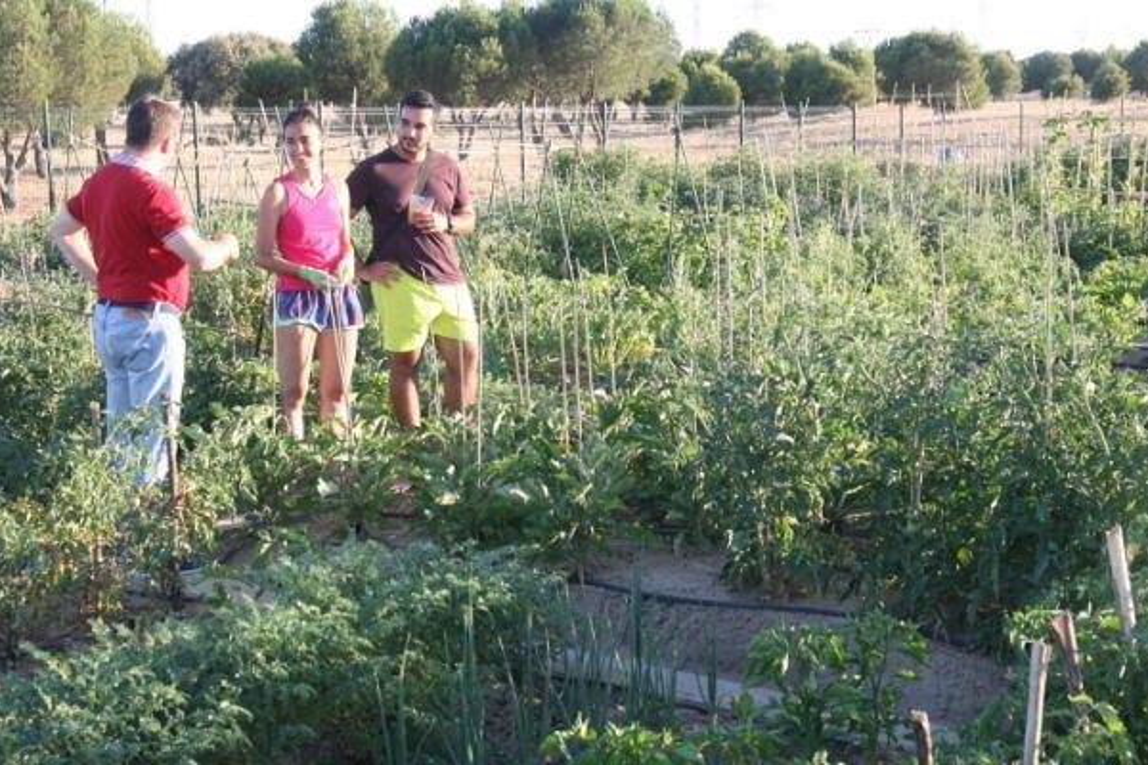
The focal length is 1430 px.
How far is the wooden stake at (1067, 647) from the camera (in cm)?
220.1
